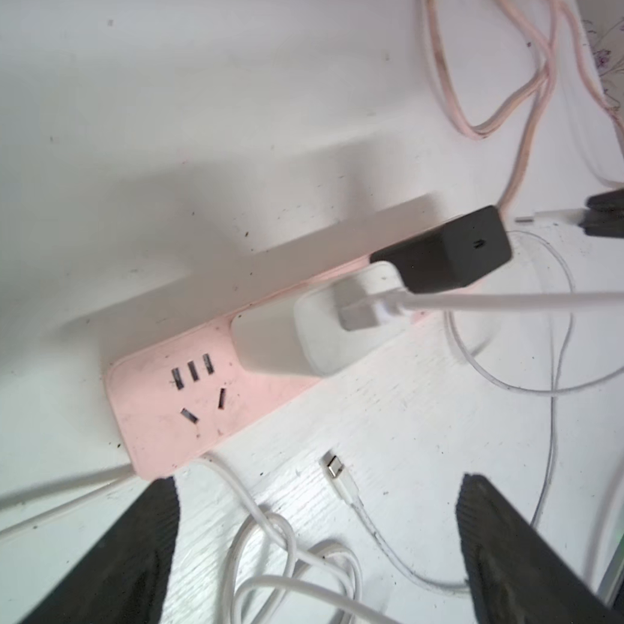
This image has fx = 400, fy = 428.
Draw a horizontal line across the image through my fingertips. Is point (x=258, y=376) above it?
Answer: yes
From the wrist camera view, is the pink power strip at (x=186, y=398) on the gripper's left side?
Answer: yes
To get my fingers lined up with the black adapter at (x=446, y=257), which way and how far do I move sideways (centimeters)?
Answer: right: 5.4 centimeters
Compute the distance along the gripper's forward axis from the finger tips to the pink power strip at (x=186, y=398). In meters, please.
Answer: 0.057 meters
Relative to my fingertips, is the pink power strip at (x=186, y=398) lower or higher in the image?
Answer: higher
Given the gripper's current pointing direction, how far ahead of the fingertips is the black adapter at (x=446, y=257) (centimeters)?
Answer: 9.6 centimeters
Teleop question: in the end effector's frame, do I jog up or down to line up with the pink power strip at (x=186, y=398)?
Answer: down
